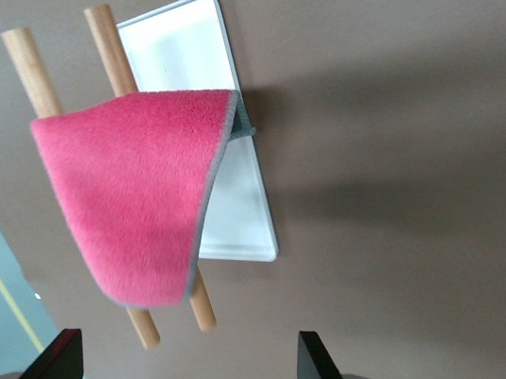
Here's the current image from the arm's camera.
**Question:** Which way is the small white tray near (x=184, y=54) from the fingertips, left or right, and how far (mm)?
**Answer:** Something like 16 mm to the left.

**Question:** to reach the magenta-red cloth near (x=137, y=195) the gripper should move how much each direction in its frame
In mm, please.
**Answer:** 40 mm to the left, 58 mm up and 79 mm forward, relative to the hand.

**Question:** Measure how far the small white tray near (x=184, y=54) sits above or below the gripper's centerline in the wrist view. In mm, please.
**Answer:** A correction of 171 mm up.

